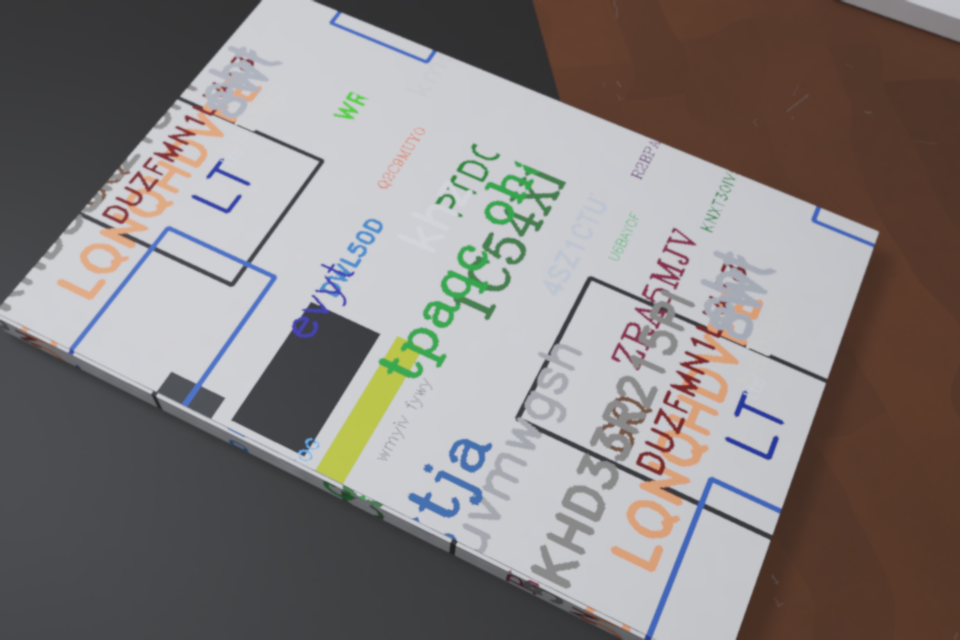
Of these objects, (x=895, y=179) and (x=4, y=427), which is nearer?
(x=4, y=427)

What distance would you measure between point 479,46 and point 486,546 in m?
0.201

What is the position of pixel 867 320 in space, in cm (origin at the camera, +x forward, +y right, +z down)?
(34.8, 13.0, 0.0)

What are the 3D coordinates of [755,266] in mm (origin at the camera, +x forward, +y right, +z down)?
(343, 91, -18)

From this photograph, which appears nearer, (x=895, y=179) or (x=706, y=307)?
(x=706, y=307)

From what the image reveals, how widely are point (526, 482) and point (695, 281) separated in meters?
0.091

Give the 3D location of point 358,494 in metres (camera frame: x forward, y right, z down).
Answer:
(0.297, -0.035, 0.050)

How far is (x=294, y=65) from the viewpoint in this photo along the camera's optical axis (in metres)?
0.374

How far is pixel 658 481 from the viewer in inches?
11.94

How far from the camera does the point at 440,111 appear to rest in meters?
0.368

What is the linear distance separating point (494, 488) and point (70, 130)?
0.201 meters

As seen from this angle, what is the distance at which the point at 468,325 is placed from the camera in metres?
0.325

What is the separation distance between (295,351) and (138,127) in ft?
0.378

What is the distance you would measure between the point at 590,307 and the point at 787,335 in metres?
0.064

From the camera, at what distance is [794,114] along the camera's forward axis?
391 mm

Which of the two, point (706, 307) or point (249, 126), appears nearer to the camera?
point (706, 307)

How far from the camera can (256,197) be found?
34.5 centimetres

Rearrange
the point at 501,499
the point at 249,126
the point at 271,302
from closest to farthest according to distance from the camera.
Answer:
the point at 501,499 < the point at 271,302 < the point at 249,126

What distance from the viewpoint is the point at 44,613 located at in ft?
0.935

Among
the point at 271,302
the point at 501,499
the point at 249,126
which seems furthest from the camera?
the point at 249,126

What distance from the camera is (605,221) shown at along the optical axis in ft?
1.143

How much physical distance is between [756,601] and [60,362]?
0.223 m

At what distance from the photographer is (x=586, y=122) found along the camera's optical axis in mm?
369
